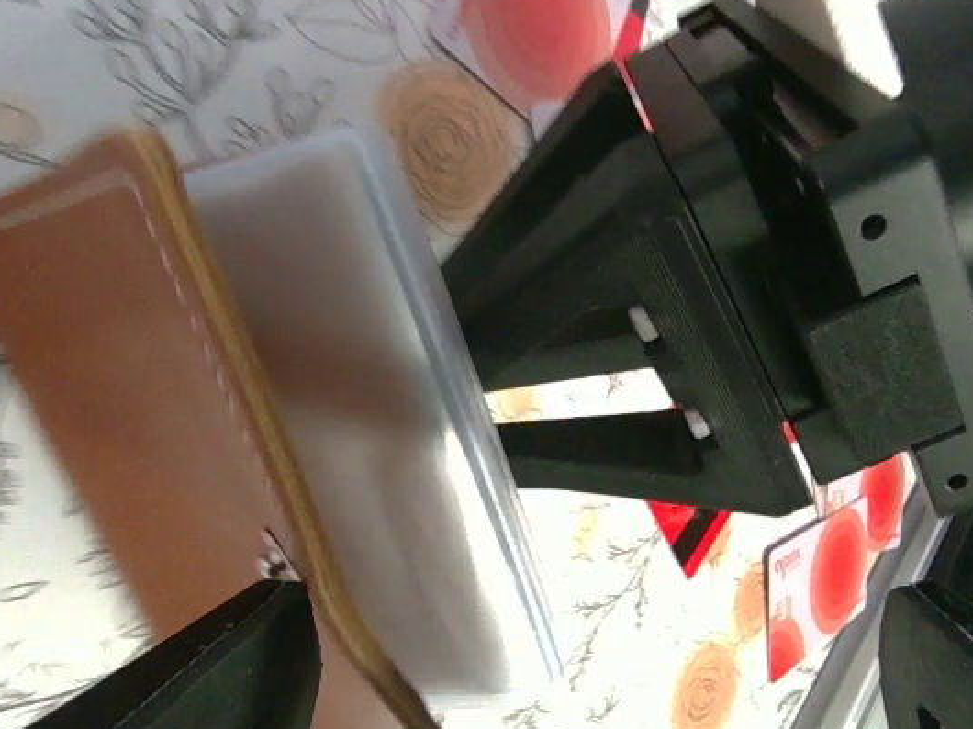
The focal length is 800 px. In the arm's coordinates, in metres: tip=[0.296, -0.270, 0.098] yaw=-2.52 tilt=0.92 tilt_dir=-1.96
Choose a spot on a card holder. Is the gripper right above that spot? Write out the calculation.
Card holder: pixel (111, 313)
Going straight down, the gripper lands at: (258, 515)
Gap right in the picture ≈ -0.036 m
Gap up in the picture ≈ 0.038 m
Picture right, in the arm's axes = (cos(yaw), sin(yaw)) = (cos(-2.52), sin(-2.52)) = (-0.813, -0.582)
Picture up, in the arm's axes = (-sin(yaw), cos(yaw)) = (0.582, -0.813)
Move = gap right × picture right + gap up × picture up = -0.036 × (-0.813, -0.582) + 0.038 × (0.582, -0.813) = (0.051, -0.010) m
Target = tip + move = (0.296, -0.270) + (0.051, -0.010) = (0.347, -0.280) m
Length of the move = √(0.051² + (-0.010)²) = 0.052 m
Lined up (within 0.02 m)? 0.052 ≥ 0.02, so no
